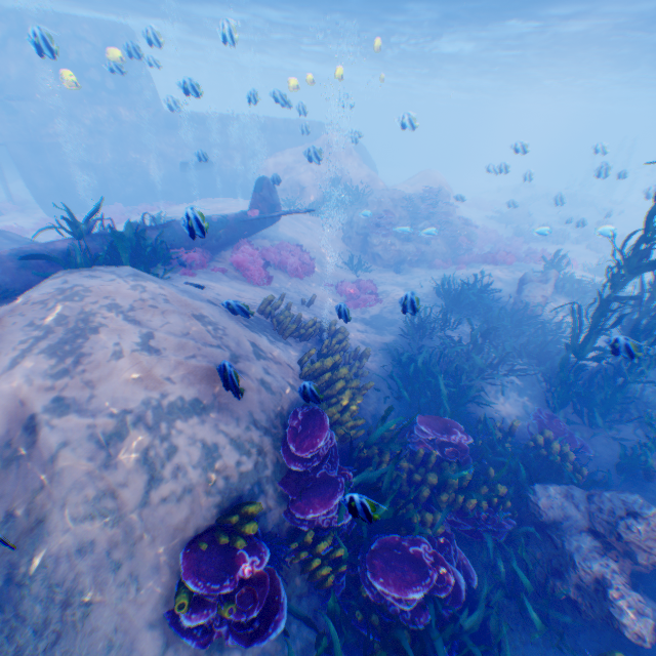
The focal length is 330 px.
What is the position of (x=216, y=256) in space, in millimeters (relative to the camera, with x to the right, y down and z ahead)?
(-3759, -2408, 11086)

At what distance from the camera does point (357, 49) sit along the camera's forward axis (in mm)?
30844

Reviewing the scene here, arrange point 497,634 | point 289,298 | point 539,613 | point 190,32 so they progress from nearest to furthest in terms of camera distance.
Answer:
point 497,634
point 539,613
point 289,298
point 190,32

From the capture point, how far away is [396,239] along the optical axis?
17547 millimetres

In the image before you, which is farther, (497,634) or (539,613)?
(539,613)

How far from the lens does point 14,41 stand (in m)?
20.3

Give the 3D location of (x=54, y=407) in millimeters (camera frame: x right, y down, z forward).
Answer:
(-3242, 943, 3893)

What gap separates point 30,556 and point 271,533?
271cm

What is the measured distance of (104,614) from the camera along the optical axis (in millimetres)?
3545

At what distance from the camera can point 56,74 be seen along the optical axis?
21312 mm

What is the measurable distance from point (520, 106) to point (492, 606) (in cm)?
8241

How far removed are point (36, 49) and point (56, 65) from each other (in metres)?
21.8

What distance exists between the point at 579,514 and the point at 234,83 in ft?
282

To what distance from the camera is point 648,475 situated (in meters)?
6.75

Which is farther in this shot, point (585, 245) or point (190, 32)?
point (190, 32)

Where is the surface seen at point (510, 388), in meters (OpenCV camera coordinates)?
(5.16, 1.72, 9.25)

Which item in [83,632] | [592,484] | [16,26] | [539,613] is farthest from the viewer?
[16,26]

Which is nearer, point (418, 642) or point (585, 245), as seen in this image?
point (418, 642)

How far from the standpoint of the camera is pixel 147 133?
23.1 m

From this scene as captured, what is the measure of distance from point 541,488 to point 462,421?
7.96 feet

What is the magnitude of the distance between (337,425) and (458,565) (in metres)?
3.01

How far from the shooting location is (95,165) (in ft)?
71.3

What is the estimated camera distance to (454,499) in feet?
19.9
